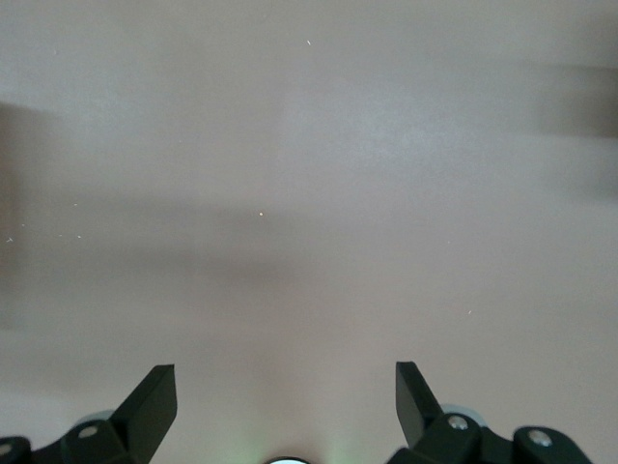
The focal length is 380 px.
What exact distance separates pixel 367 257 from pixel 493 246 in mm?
207

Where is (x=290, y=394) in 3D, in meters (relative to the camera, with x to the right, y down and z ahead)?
(-0.038, 0.292, 0.673)

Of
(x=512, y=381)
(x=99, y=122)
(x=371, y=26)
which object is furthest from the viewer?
(x=512, y=381)

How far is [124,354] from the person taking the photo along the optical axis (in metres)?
0.671

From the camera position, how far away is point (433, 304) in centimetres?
63.0

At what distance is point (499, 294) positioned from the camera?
0.622 metres

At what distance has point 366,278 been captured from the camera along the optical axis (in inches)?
24.66

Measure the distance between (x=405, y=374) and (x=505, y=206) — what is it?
1.765 feet

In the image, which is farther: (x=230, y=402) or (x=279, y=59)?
(x=230, y=402)

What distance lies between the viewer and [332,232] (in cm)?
61.4

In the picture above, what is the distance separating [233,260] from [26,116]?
0.404 metres

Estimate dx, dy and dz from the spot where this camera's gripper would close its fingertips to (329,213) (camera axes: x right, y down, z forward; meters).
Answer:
(0.041, -0.093, 0.444)

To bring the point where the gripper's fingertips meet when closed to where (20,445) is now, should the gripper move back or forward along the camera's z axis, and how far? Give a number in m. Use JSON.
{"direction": "back", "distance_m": 0.067}

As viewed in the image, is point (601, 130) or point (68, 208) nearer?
point (601, 130)

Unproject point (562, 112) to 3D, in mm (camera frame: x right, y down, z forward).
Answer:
(382, -184, 564)

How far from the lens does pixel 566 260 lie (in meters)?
0.607

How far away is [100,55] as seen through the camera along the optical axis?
574 millimetres

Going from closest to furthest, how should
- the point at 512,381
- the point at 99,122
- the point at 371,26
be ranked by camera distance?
the point at 371,26 → the point at 99,122 → the point at 512,381

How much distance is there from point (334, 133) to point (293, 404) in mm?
481

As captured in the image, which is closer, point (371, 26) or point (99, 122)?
point (371, 26)

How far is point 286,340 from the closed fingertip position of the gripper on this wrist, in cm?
50.7

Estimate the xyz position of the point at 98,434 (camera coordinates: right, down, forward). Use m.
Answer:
(-0.059, 0.055, 0.102)

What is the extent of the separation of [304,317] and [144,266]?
0.946ft

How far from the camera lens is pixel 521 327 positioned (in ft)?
2.073

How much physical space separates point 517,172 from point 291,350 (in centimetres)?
47.4

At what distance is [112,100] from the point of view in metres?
0.586

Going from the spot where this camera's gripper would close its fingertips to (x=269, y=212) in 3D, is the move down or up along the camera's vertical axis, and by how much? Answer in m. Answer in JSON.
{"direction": "up", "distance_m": 0.095}
